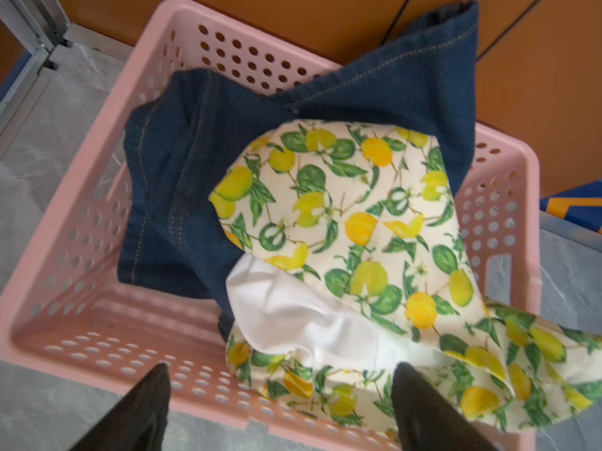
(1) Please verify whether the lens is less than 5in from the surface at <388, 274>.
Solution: No.
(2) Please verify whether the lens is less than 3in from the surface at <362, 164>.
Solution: No.
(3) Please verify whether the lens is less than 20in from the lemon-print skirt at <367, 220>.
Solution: Yes.
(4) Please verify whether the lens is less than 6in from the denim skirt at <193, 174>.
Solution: No.
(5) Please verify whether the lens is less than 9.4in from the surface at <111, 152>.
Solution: Yes.
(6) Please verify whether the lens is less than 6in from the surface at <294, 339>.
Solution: No.
